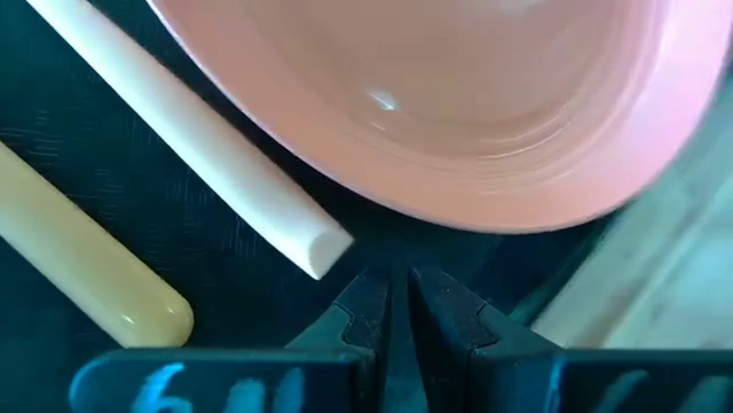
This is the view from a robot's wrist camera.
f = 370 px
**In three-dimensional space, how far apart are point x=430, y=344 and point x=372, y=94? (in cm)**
8.4 cm

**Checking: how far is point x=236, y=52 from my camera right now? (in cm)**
9.5 cm

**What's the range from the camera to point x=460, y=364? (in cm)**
6.3 cm

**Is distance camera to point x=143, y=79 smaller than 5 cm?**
No

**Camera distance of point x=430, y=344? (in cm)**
8.2 cm

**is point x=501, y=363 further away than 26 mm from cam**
Yes

